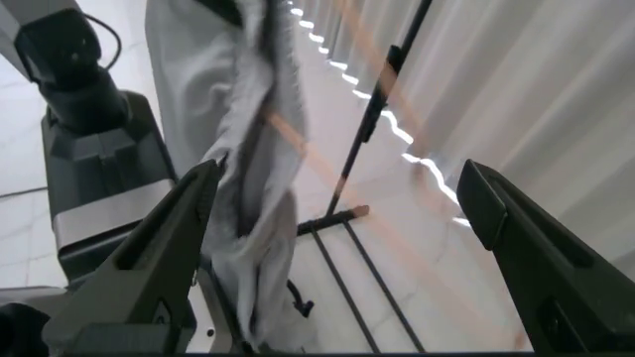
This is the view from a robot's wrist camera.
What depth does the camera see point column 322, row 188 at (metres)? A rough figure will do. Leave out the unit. 1.39
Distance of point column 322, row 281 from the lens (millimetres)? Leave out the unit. 1119
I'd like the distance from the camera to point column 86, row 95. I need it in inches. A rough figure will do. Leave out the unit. 17
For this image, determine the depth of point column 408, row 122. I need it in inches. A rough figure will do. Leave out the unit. 67
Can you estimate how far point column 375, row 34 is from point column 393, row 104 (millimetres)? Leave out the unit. 380
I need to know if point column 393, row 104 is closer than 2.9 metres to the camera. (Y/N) Y
